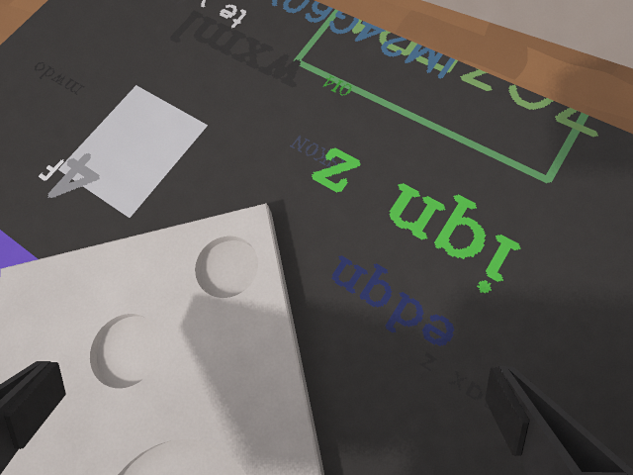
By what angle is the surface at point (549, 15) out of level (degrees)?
90

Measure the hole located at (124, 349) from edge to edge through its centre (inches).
0.9

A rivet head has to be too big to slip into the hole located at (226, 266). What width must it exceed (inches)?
0.8

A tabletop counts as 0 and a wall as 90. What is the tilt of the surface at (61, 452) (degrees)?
0

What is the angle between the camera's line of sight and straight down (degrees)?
22

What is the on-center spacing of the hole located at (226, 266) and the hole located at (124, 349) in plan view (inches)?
1.5

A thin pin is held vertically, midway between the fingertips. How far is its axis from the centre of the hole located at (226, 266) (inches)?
1.7

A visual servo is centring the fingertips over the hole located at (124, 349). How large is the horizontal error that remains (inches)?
2.1

